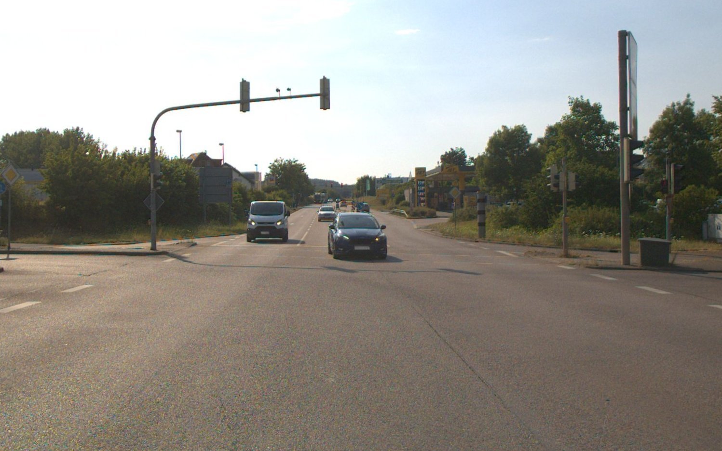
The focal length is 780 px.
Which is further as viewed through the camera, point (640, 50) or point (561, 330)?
point (640, 50)

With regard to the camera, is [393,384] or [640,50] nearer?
[393,384]

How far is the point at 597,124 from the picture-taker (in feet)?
199

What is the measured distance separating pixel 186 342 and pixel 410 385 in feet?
10.7

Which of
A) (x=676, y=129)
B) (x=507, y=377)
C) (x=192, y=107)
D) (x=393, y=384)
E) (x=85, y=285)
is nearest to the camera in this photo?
(x=393, y=384)

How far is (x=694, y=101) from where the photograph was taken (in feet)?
170

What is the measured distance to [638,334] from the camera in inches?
407

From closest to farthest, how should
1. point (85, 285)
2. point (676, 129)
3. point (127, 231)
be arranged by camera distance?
point (85, 285) < point (127, 231) < point (676, 129)

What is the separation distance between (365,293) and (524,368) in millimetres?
7492

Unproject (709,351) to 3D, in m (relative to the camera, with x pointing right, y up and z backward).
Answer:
(3.98, -1.37, -9.03)

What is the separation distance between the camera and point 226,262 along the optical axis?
23.3 metres

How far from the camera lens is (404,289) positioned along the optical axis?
1608 centimetres

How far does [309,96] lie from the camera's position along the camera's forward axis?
1175 inches

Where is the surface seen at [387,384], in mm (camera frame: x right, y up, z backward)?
(239, -1366, -7065)

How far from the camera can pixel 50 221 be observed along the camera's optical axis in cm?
4531

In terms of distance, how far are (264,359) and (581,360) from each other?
3.37 meters

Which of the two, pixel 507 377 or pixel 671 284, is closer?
pixel 507 377

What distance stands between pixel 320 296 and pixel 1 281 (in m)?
7.68

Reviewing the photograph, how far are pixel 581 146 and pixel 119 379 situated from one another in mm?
56727

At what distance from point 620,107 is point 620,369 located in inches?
611

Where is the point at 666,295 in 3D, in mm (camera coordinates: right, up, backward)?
(5850, -1269, -15149)

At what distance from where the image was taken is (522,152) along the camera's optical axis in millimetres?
69746

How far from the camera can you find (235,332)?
1008 centimetres
